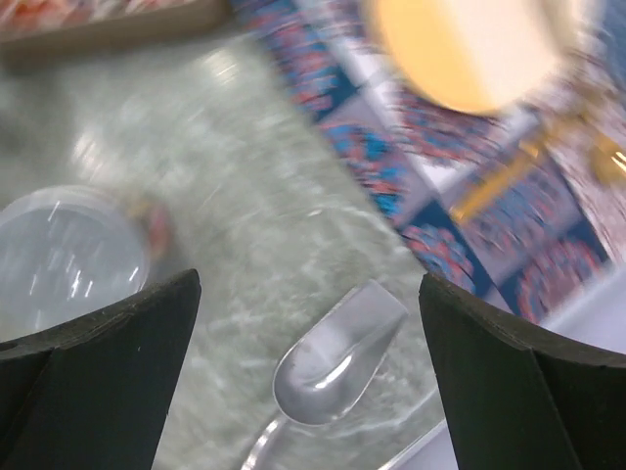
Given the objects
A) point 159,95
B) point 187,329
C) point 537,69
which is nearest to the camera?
point 187,329

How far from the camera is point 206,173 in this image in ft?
1.061

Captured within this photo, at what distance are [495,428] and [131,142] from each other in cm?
31.8

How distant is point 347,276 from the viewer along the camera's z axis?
359 mm

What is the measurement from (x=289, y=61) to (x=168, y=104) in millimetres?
104

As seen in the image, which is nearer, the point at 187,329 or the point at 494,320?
the point at 494,320

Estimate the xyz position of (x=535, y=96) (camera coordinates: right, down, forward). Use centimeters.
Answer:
(19.5, -12.4, 34.6)

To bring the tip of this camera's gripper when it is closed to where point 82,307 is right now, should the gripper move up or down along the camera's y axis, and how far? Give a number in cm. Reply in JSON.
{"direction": "down", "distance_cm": 2.6}

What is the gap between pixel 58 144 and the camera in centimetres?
30.1

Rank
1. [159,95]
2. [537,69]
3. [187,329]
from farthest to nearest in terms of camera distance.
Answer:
[537,69]
[159,95]
[187,329]

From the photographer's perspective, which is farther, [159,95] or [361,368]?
[361,368]

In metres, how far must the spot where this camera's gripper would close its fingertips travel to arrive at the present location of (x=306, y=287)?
0.208

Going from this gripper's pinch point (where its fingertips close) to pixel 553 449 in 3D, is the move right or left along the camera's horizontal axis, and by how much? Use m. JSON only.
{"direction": "right", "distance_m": 0.047}

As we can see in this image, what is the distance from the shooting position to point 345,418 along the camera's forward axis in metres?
0.384

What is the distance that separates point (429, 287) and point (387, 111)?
0.239 meters

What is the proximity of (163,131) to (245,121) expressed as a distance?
0.066 metres

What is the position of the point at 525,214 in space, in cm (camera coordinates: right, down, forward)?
(20.2, -1.8, 37.6)

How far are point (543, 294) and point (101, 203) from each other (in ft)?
1.331

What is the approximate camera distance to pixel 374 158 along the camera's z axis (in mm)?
339

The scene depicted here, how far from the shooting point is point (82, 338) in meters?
0.083

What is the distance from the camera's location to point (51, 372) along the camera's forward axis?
70 mm

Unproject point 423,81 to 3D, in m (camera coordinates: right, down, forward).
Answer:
(0.088, -0.129, 0.327)

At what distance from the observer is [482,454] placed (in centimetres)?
9.2

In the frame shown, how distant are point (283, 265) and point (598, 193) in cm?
32.5

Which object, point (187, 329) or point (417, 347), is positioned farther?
point (417, 347)

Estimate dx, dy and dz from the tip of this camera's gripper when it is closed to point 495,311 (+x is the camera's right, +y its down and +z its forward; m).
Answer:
(0.052, 0.003, -0.047)

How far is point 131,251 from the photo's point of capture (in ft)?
0.748
